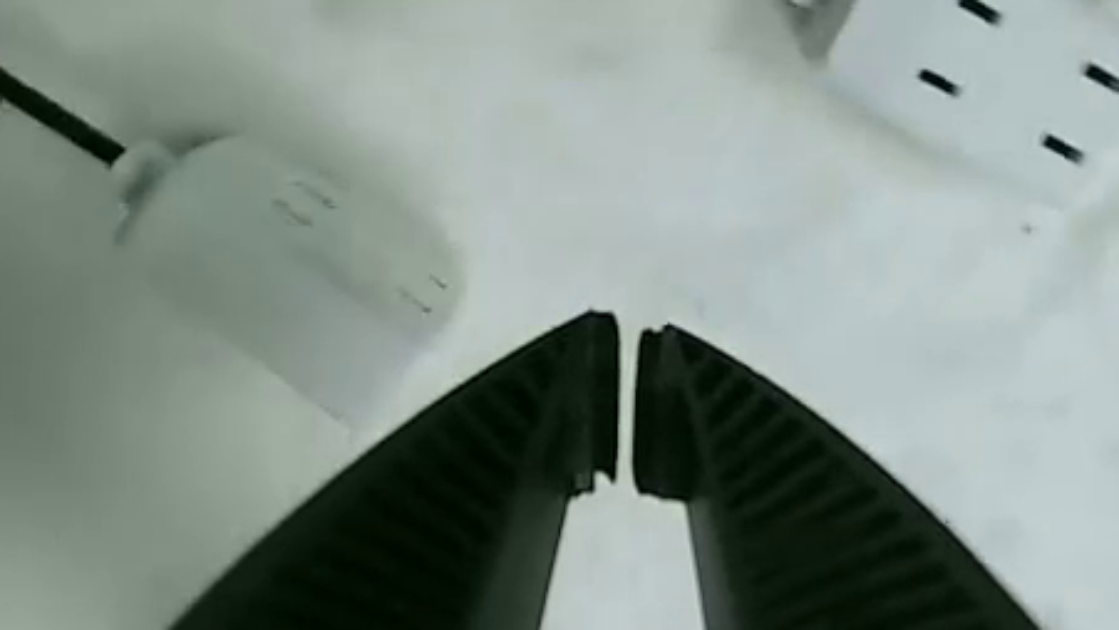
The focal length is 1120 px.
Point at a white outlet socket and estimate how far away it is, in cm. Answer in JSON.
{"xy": [976, 58], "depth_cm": 16.9}
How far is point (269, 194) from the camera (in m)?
0.18
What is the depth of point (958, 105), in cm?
17.0
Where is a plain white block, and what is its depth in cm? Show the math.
Pixel: (281, 246)
Endpoints: (163, 166), (422, 349)
Apparent size = √((422 − 163)² + (349 − 166)²) = 317 px
Real size ≈ 4.8 cm
Distance = focal length × real size / apparent size = 1120 × 4.8 / 317 = 17.0 cm
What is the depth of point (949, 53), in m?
0.17
